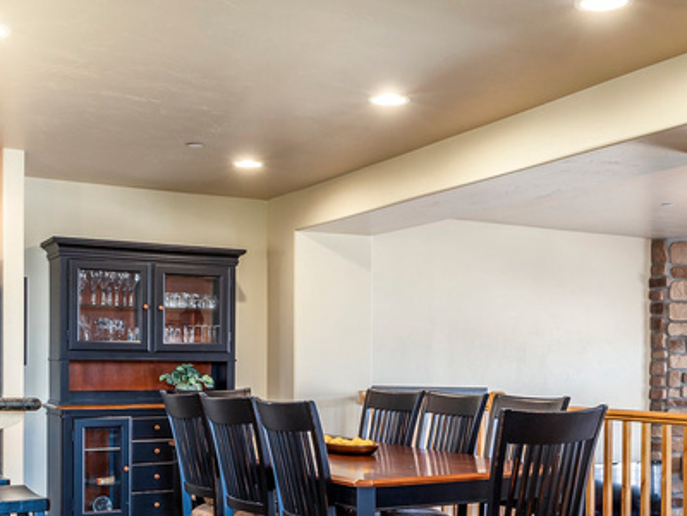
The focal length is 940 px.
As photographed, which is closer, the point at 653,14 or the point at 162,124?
the point at 653,14

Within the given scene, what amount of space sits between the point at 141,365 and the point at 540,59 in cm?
361

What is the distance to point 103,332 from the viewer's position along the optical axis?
591cm

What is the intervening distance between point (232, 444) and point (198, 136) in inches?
76.5

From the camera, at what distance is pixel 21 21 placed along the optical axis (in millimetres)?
3484

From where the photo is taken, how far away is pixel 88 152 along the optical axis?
5494 mm

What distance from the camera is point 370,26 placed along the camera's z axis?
3525 millimetres

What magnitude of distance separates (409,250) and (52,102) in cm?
339

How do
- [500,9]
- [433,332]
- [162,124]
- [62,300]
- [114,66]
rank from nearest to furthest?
1. [500,9]
2. [114,66]
3. [162,124]
4. [62,300]
5. [433,332]

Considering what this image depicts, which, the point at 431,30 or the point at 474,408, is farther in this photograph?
the point at 474,408

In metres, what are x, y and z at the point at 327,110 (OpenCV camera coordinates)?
(-0.08, -0.69, 4.62)

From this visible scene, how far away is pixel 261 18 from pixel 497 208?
3.21 metres

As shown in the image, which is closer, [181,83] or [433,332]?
[181,83]

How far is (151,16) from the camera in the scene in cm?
343

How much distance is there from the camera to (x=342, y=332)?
6642 millimetres

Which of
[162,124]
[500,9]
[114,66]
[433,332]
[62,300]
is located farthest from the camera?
[433,332]

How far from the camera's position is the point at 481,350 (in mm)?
7582

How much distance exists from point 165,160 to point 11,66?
69.7 inches

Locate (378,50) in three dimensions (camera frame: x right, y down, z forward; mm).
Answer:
(138, -789, 3778)

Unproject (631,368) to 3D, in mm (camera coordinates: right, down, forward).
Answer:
(2617, 1020, 8433)

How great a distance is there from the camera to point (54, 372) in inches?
232

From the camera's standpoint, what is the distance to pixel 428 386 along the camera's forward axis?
7246 mm

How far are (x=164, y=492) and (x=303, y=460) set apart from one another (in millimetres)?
2793
